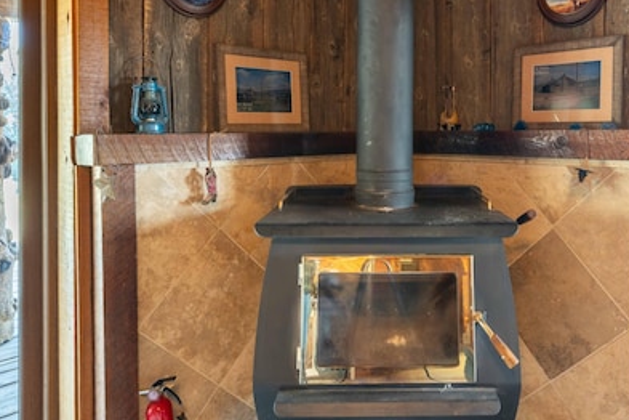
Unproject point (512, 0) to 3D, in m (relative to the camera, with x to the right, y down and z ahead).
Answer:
(0.77, -0.81, 1.96)

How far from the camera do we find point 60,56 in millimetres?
1755

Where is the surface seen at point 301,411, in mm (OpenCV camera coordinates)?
(-30, 536, 1397)

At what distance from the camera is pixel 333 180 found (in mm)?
2251

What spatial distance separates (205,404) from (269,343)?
0.66 m

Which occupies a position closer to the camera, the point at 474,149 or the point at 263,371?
the point at 263,371

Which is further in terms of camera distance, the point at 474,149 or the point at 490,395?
the point at 474,149

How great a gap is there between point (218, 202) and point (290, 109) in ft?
1.67

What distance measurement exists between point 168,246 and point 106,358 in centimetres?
39

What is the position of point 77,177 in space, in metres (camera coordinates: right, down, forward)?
(-0.71, -0.10, 1.71)

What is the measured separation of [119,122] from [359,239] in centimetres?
91

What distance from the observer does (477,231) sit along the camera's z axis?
137 centimetres

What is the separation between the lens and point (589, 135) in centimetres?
162

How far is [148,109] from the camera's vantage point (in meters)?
1.75

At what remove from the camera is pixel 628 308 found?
158 cm

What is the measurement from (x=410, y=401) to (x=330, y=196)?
2.73 ft

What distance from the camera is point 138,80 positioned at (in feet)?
5.99

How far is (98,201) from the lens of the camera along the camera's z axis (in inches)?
66.9

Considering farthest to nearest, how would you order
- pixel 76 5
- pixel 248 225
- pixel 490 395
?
pixel 248 225
pixel 76 5
pixel 490 395

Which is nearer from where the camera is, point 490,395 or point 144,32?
point 490,395

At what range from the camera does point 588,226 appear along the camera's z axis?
1676 millimetres

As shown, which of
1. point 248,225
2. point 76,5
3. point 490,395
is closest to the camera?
point 490,395

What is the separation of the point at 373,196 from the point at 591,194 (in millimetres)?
738
